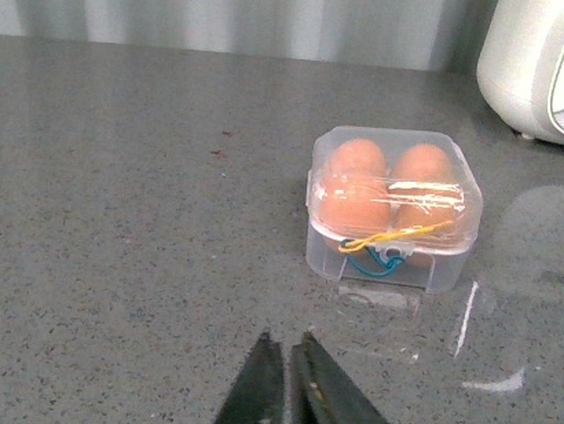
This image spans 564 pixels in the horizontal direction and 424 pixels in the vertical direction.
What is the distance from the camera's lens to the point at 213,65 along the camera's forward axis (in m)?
0.726

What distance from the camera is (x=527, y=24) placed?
0.533 meters

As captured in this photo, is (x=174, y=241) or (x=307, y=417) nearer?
(x=307, y=417)

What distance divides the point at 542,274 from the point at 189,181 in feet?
0.854

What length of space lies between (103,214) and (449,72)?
0.576 meters

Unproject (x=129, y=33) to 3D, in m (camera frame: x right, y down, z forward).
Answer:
(-0.214, -0.250, 0.765)

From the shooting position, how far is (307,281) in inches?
13.28

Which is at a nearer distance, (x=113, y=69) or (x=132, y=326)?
(x=132, y=326)

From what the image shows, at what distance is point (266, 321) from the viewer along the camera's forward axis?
0.302 metres

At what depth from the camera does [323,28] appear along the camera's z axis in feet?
2.498

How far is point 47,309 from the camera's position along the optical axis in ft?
0.951

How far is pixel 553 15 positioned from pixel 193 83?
371 millimetres

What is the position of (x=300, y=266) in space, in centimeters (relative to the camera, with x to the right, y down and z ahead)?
(1.1, 3.5, 35.1)

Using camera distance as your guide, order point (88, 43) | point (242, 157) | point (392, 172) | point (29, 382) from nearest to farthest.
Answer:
point (29, 382) < point (392, 172) < point (242, 157) < point (88, 43)

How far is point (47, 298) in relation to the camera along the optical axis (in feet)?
0.976

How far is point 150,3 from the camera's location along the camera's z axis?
745mm

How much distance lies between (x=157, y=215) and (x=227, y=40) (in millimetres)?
455

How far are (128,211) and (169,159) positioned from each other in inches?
3.58

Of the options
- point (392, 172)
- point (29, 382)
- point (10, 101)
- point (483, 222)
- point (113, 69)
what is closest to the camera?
point (29, 382)

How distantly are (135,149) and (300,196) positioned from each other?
0.156 metres

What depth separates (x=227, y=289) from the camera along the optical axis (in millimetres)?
321

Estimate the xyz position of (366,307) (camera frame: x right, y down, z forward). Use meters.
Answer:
(0.049, 0.056, 0.323)

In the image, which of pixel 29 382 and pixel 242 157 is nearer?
pixel 29 382
